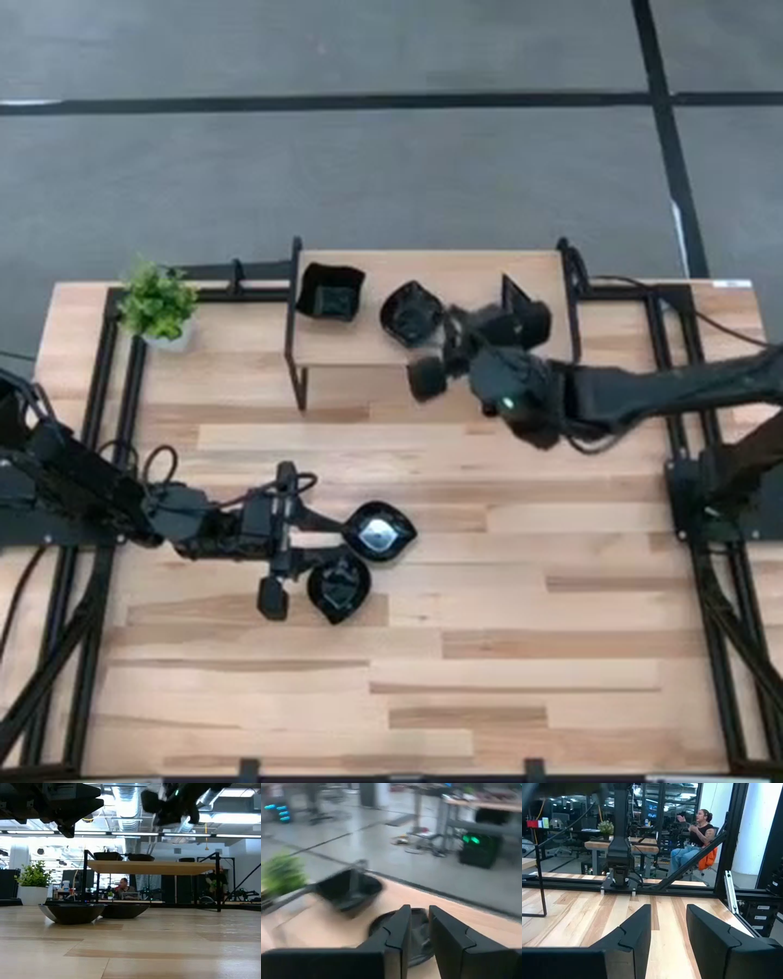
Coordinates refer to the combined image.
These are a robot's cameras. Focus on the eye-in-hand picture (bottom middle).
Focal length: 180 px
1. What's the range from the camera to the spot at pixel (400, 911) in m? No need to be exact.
0.1 m
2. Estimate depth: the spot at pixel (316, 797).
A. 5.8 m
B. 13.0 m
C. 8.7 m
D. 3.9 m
D. 3.9 m
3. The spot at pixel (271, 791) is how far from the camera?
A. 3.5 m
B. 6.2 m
A. 3.5 m
